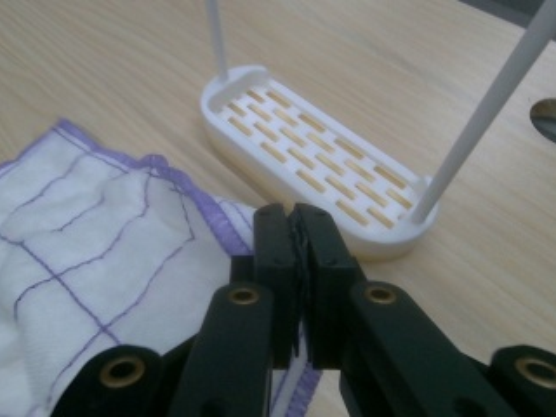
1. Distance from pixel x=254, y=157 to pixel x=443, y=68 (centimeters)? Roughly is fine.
Best guess: 18 cm.
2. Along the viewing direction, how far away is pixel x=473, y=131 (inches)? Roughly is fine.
6 in, roughly.
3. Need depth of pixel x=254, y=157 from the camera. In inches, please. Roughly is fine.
I'd say 9 in.
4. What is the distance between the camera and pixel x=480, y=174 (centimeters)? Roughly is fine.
25 cm.
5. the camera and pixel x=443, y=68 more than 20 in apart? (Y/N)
N.
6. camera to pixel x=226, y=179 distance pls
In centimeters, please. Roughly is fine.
Roughly 24 cm.
